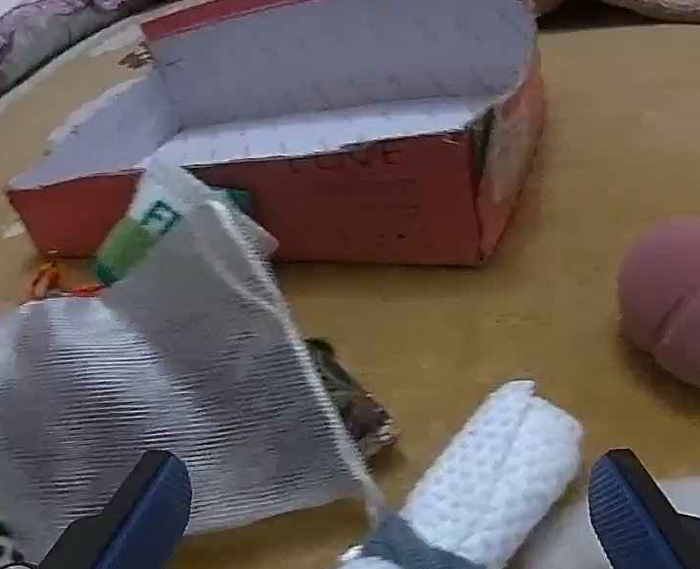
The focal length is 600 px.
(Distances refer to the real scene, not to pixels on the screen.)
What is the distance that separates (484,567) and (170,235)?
11.7cm

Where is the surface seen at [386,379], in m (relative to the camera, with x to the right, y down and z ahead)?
(0.012, 0.030, 0.189)

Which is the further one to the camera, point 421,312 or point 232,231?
point 421,312

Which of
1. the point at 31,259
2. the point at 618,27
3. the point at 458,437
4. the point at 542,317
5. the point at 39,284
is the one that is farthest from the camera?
the point at 618,27

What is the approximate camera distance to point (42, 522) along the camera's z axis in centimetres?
14.9

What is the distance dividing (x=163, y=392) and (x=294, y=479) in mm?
43

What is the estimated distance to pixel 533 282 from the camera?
7.96 inches

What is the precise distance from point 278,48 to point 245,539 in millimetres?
306

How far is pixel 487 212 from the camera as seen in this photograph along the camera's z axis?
8.09 inches

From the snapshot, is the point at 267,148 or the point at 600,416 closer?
the point at 600,416

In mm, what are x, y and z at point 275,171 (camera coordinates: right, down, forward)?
(-27, -41, 214)

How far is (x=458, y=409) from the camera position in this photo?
172mm

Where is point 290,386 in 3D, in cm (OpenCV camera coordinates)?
(-1.6, 2.7, 15.5)

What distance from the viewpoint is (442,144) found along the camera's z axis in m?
0.186

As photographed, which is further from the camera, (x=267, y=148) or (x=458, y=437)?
(x=267, y=148)

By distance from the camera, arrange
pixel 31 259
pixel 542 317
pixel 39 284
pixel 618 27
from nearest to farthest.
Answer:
1. pixel 542 317
2. pixel 39 284
3. pixel 31 259
4. pixel 618 27

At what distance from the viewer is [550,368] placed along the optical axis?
0.564 feet

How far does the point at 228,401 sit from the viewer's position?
0.158 m

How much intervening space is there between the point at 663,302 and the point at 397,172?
9.6 centimetres

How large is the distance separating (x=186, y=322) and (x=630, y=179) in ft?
0.614

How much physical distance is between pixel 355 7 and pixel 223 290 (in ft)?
0.778

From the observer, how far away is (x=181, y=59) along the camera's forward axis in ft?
1.305

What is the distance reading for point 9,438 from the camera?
0.503 feet
